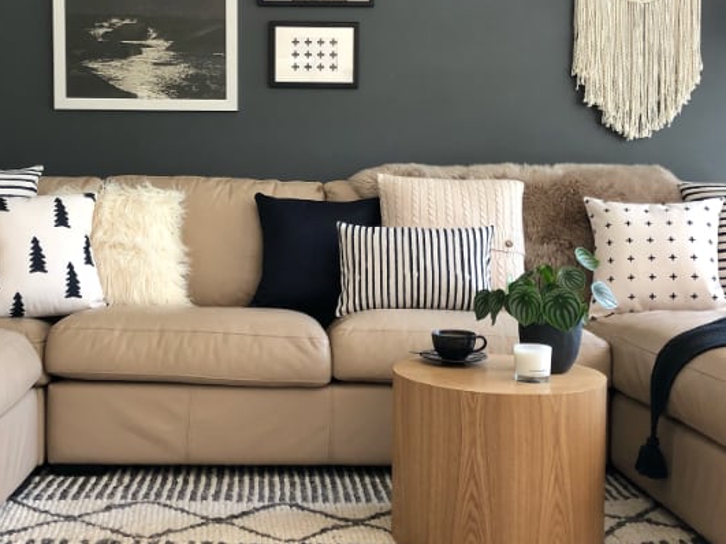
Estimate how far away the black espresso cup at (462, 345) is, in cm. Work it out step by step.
Edge pixels: (432, 345), (487, 345)
Real span: about 13.0 cm
Span in the image = 487 - 432 = 55 px
Focal length: about 910 px
Distance from the camera = focal length * real span / span in the image = 910 * 13.0 / 55 = 215.1 cm
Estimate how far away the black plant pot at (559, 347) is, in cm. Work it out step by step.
Edge pixels: (518, 339), (581, 339)
Real span: about 14.5 cm
Span in the image = 581 - 518 = 63 px
Distance from the camera = focal length * real span / span in the image = 910 * 14.5 / 63 = 209.4 cm
